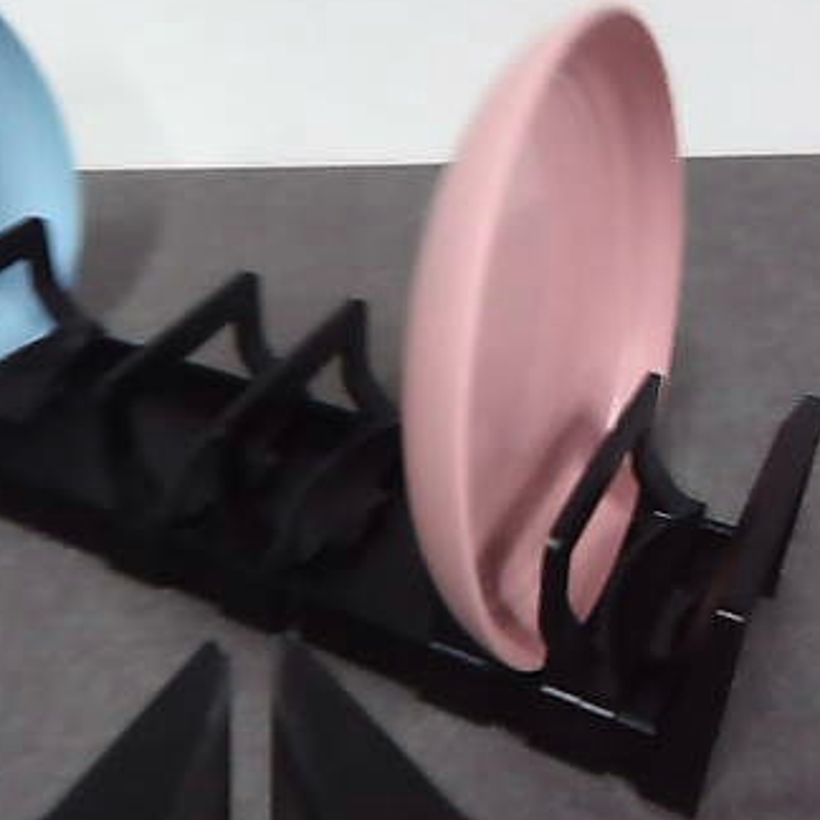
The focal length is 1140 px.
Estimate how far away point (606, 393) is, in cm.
43.6
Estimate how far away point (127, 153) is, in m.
0.753
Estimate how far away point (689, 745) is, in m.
0.327
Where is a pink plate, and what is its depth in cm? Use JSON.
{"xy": [547, 261], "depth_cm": 38.8}
